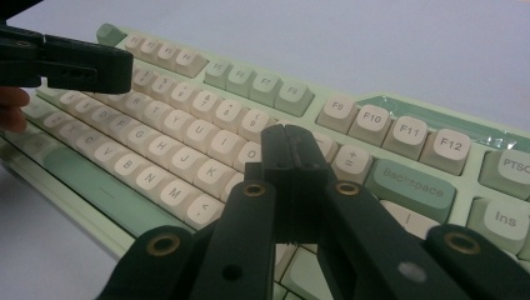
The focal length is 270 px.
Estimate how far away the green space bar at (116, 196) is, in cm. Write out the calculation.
Physical size ≈ 1.8 cm
Edge pixels: (105, 213), (124, 184)
Size in the image = √((124 − 105)² + (213 − 184)²) = 35 px
Depth = focal length × physical size / size in the image = 270 × 1.8 / 35 = 13.9 cm
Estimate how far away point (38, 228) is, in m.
0.171
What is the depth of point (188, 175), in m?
0.147
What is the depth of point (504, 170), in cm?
11.8
